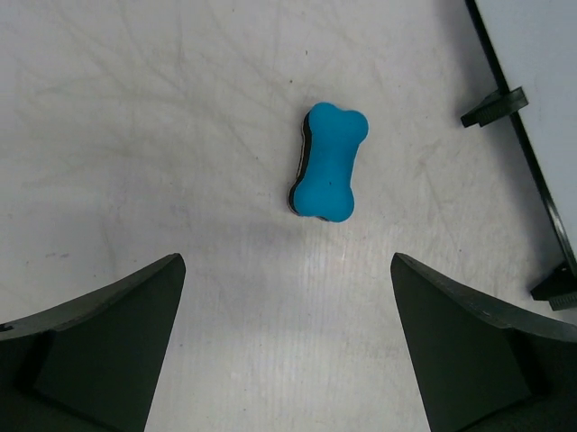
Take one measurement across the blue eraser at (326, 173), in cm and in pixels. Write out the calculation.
True size ≈ 6.9 cm
Edge pixels: (318, 217), (339, 109)
Size in the image = √((339 - 318)² + (217 - 109)²) = 110 px
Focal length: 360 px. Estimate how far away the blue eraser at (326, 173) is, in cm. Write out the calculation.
Distance from the camera = focal length × true size / size in the image = 360 × 6.9 / 110 = 22.6 cm
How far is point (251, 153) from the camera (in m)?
0.23
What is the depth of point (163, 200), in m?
0.22
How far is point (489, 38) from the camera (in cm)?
23.5
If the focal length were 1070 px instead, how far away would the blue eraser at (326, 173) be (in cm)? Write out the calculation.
Distance from the camera = focal length × true size / size in the image = 1070 × 6.9 / 110 = 67.1 cm
